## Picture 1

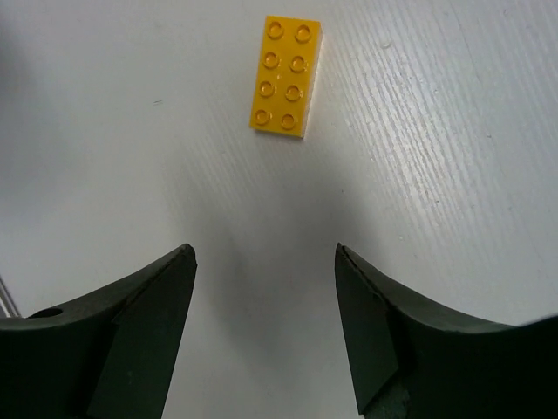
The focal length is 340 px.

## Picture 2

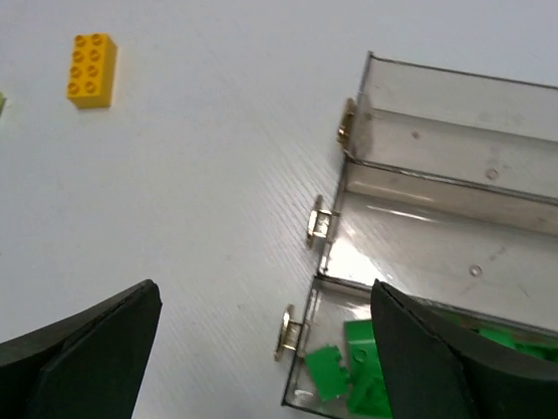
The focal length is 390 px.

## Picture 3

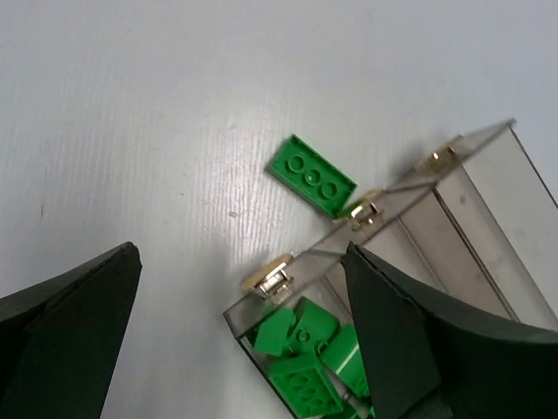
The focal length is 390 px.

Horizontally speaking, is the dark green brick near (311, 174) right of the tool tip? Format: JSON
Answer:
{"answer": true}
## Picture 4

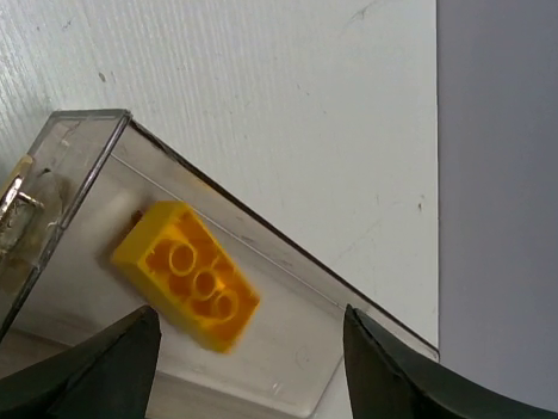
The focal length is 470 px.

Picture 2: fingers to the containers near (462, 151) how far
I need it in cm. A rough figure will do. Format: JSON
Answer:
{"answer_cm": 24}
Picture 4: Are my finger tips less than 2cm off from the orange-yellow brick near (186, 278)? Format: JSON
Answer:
{"answer": false}
